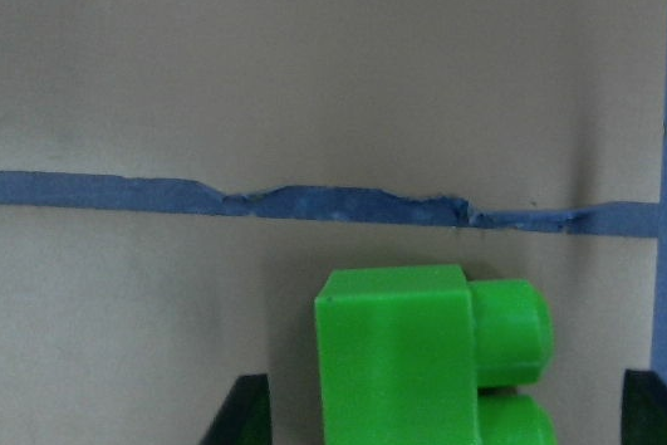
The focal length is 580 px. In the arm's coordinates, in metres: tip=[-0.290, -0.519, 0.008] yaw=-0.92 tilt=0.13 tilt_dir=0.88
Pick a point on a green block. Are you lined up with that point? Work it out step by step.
Green block: at (412, 338)
Where the gripper would land: (442, 386)
Offset right in the picture ≈ -0.007 m
Offset up in the picture ≈ 0.019 m
Picture right, in the arm's axes = (cos(yaw), sin(yaw)) = (cos(-0.92), sin(-0.92)) = (0.606, -0.796)
Picture up, in the arm's axes = (-sin(yaw), cos(yaw)) = (0.796, 0.606)
Move = offset right * picture right + offset up * picture up = -0.007 * (0.606, -0.796) + 0.019 * (0.796, 0.606) = (0.011, 0.017) m
Target = tip + move = (-0.290, -0.519) + (0.011, 0.017) = (-0.279, -0.502) m
Length of the move = sqrt(0.011^2 + 0.017^2) = 0.02025 m
Lined up (within 0.02 m)? 0.02025 >= 0.02, so no
